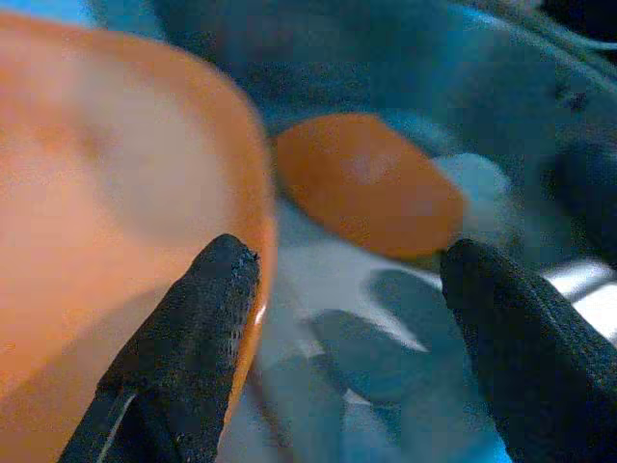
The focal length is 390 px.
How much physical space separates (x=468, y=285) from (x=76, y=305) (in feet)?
0.339

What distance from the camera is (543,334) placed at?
6.5cm

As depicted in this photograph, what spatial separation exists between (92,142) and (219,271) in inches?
4.07

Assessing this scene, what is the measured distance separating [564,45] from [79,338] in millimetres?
592

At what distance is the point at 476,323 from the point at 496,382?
0.50 inches

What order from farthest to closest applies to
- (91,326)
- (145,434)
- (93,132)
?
1. (93,132)
2. (91,326)
3. (145,434)

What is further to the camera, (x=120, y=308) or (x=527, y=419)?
(x=120, y=308)

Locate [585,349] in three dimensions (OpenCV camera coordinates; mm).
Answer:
(44, 18, 61)

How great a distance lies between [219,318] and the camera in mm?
73

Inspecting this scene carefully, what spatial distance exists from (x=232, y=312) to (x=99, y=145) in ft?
0.353

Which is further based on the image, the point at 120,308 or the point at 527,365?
the point at 120,308

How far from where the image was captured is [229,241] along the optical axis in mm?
96

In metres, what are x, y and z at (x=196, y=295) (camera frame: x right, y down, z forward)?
(-0.021, 0.011, 0.073)

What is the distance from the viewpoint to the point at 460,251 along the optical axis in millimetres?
95

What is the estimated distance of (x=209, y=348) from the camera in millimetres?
69

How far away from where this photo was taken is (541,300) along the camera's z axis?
0.229 feet

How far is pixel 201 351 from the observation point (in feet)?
0.217

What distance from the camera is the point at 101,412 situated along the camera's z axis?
0.056m

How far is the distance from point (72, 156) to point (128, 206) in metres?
0.035

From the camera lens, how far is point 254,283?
0.097 meters

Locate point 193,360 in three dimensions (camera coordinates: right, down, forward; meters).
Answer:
(-0.018, 0.020, 0.064)

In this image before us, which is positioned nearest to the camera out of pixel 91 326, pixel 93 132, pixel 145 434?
pixel 145 434

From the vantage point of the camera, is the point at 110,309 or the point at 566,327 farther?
the point at 110,309
